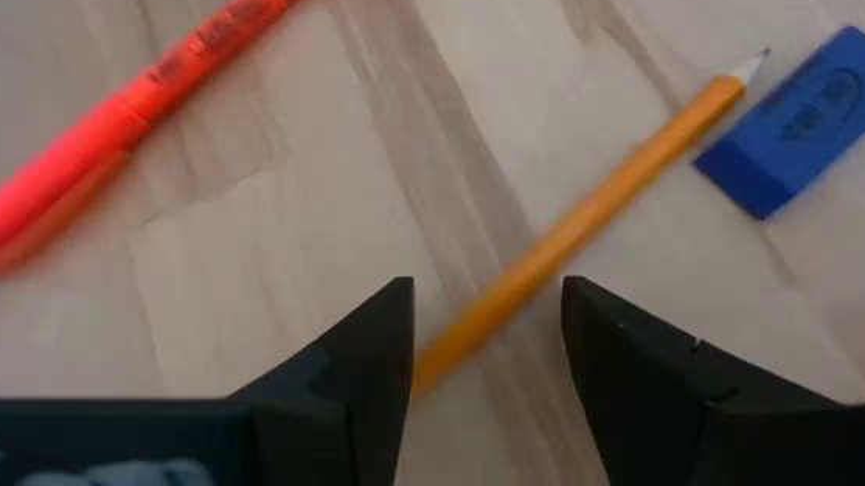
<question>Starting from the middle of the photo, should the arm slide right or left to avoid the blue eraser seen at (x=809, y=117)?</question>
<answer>left</answer>
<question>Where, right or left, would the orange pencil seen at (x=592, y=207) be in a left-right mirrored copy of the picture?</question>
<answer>left</answer>
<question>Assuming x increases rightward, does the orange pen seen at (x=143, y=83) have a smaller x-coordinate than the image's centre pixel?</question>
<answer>yes</answer>
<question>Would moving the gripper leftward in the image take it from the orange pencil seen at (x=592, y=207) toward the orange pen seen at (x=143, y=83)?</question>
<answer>yes</answer>
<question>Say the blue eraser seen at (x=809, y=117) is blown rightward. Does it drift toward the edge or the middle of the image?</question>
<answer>the edge</answer>
